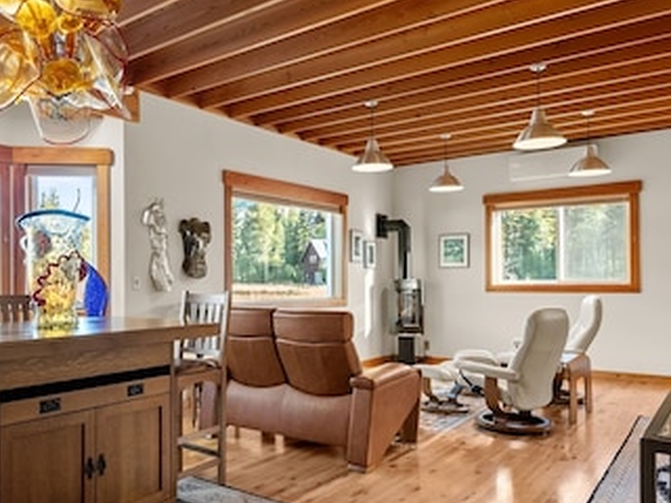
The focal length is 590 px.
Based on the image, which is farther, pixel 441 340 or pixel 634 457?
pixel 441 340

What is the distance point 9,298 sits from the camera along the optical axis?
328 centimetres

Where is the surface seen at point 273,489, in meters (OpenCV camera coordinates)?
(-0.34, 1.29, 3.10)

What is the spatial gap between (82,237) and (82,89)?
7.50 feet

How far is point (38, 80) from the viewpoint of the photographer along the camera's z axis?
7.65ft

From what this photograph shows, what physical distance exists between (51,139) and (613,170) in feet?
21.1

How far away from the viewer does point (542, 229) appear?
782 cm

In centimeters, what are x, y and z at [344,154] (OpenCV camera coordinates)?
(7, -125, 784)

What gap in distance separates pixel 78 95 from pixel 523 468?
323 cm

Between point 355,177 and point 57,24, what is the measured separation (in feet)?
19.3

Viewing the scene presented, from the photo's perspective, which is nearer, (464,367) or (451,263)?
(464,367)

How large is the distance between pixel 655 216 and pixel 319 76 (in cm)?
440

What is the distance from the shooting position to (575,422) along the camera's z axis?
16.0ft

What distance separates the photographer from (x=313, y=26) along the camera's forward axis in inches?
154

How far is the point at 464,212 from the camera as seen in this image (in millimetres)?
8194

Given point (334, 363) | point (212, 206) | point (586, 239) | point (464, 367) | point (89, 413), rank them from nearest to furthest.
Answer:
point (89, 413), point (334, 363), point (464, 367), point (212, 206), point (586, 239)

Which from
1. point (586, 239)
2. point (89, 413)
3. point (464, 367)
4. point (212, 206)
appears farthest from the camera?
point (586, 239)

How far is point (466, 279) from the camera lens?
26.8 feet

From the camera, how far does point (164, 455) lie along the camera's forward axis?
2.61 metres

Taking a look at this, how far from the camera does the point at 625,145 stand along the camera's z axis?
736 centimetres

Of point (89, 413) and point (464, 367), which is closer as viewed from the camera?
point (89, 413)

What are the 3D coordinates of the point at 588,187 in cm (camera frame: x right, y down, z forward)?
(288, -72, 747)

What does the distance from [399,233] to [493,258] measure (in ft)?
4.14
